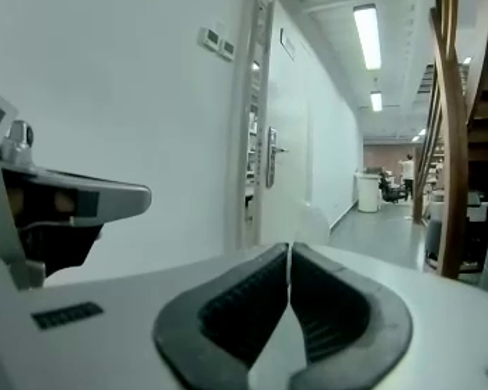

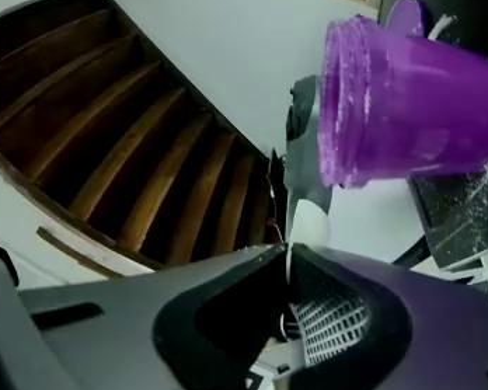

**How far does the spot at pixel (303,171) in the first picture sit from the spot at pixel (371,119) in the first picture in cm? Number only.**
288

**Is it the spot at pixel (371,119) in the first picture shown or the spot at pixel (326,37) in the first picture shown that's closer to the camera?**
spot at pixel (326,37) in the first picture shown

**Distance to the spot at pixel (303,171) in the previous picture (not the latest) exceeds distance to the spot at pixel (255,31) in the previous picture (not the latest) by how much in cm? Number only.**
76

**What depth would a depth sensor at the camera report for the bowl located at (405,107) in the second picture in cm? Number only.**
10

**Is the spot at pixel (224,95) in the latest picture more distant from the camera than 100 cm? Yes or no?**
yes

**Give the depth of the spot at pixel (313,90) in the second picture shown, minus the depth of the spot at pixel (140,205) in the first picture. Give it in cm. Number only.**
80

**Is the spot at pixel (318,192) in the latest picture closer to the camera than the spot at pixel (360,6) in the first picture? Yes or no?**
yes

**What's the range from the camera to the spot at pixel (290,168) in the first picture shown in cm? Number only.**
148

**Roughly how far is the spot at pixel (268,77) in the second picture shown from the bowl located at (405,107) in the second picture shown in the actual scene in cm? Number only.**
154

